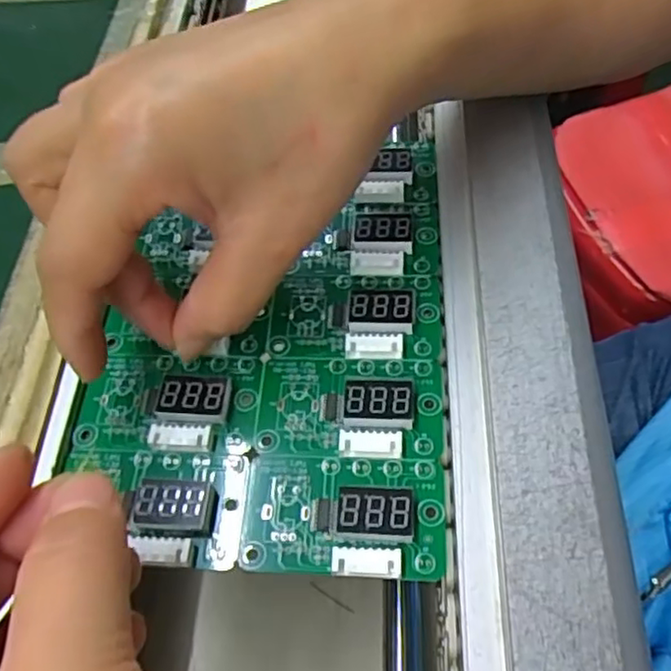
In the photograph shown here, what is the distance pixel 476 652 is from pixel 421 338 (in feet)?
0.336

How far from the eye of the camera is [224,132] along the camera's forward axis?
0.165m

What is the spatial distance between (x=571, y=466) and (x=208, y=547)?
0.112 metres

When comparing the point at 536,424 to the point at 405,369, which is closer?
the point at 536,424

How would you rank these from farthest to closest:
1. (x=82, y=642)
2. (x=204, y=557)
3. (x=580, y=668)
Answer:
(x=204, y=557) → (x=580, y=668) → (x=82, y=642)

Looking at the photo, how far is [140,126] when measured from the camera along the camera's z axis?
0.159 meters

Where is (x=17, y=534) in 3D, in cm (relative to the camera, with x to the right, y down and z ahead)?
(-7.3, 4.6, 14.8)

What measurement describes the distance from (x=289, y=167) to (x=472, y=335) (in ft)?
0.296

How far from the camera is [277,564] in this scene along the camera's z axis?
7.60 inches

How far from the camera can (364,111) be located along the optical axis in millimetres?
178

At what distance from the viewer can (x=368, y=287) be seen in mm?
246

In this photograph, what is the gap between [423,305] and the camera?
0.238 m

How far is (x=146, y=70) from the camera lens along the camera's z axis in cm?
16.7

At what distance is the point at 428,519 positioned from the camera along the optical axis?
0.197 metres

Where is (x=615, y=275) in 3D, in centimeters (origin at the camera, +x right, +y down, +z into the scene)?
(27.4, -5.9, 62.9)

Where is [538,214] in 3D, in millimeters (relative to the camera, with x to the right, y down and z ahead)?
(77, -46, 244)

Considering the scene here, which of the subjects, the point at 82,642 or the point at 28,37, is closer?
the point at 82,642

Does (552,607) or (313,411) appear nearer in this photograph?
(552,607)

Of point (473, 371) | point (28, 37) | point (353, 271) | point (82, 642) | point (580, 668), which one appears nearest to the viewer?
point (82, 642)

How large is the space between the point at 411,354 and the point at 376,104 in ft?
0.287

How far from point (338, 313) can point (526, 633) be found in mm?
121

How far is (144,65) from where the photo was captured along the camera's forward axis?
169mm

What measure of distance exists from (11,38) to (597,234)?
0.527 meters
